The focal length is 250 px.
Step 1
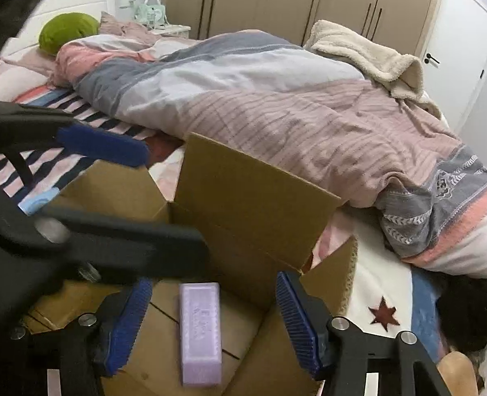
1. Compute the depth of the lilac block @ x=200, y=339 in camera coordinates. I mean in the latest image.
0.210 m
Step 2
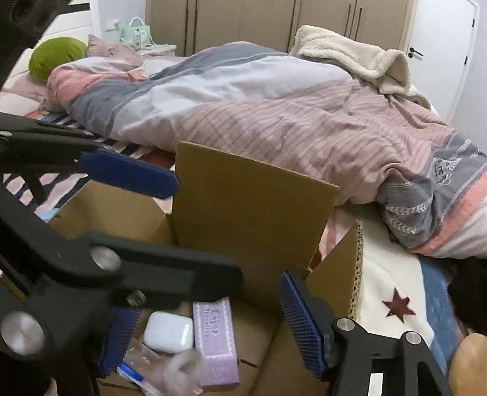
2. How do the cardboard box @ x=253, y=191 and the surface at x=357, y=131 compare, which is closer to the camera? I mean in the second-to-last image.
the cardboard box @ x=253, y=191
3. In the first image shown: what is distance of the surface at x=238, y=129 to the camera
0.420 m
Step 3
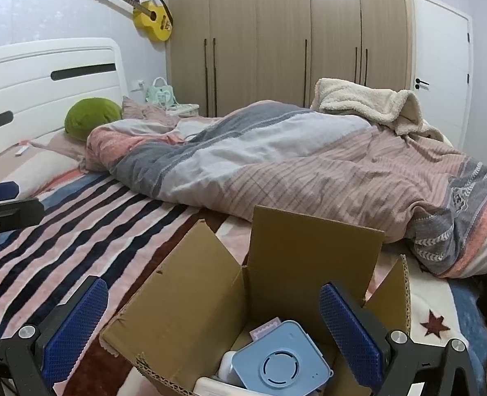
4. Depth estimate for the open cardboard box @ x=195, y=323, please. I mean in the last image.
0.200 m
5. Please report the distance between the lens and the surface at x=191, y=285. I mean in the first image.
0.246 m
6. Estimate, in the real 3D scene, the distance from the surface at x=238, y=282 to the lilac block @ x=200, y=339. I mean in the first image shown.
0.071 m
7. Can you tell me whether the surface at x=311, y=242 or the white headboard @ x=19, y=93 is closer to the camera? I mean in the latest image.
the surface at x=311, y=242
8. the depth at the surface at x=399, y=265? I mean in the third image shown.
0.169 m
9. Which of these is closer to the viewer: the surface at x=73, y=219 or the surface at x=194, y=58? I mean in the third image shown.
the surface at x=73, y=219
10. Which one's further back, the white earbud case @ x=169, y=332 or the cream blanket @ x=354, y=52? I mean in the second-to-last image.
the cream blanket
